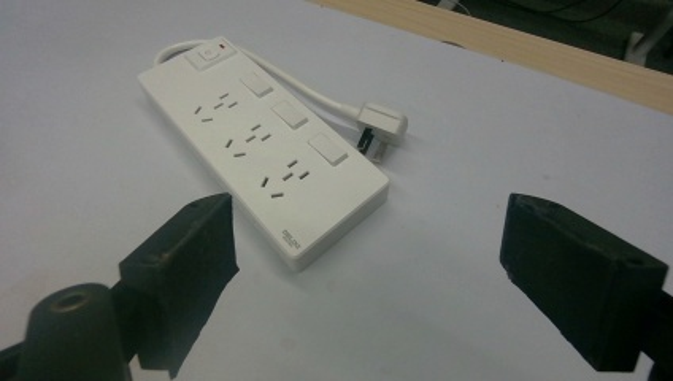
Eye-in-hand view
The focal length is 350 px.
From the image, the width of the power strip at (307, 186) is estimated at 0.085 m.
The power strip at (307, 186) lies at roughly 0.229 m from the camera.
